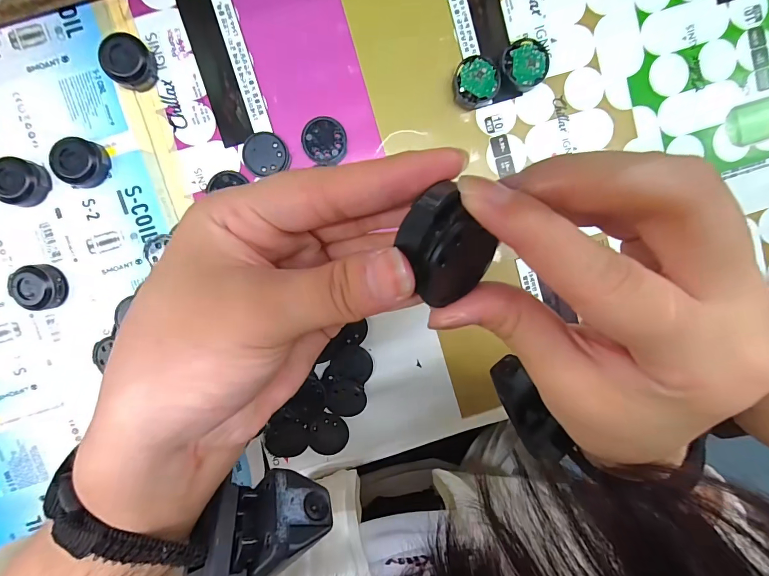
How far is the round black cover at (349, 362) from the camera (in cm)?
25.5
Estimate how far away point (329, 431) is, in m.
0.259
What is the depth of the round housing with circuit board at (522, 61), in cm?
24.2
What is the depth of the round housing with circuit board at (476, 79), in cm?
24.2
